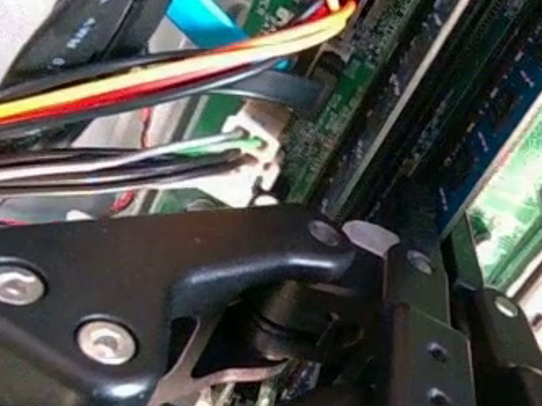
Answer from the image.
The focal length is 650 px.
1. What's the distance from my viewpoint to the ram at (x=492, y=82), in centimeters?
13.8 centimeters.
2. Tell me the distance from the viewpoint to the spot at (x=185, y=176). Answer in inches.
5.1 inches.
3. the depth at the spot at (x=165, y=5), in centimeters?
11.0 centimeters.
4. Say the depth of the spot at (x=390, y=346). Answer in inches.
3.6 inches.
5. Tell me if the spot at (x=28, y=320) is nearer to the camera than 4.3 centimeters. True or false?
False.
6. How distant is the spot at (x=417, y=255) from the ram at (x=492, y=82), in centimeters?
4.2 centimeters.
